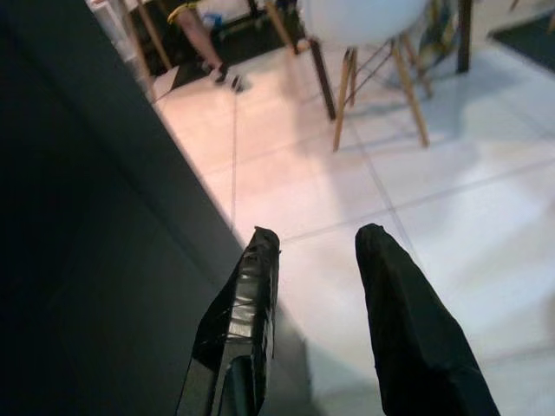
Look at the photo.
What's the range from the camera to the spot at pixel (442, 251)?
I'd estimate 90.4 centimeters.
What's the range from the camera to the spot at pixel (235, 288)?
I'd estimate 7.5 centimeters.
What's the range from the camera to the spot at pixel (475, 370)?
I'd estimate 6.1 centimeters.
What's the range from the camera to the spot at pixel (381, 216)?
I'd estimate 103.8 centimeters.
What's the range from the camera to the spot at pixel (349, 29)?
I'd estimate 100.2 centimeters.
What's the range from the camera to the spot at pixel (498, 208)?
I'd estimate 93.8 centimeters.
